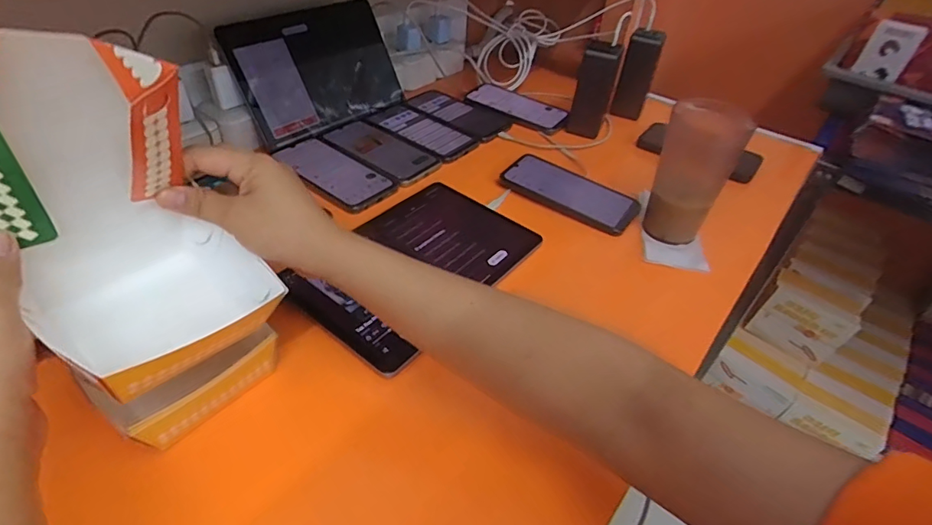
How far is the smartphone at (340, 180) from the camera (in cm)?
62.4
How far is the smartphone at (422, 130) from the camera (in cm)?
72.5
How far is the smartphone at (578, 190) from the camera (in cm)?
62.5
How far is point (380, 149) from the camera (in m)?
0.672
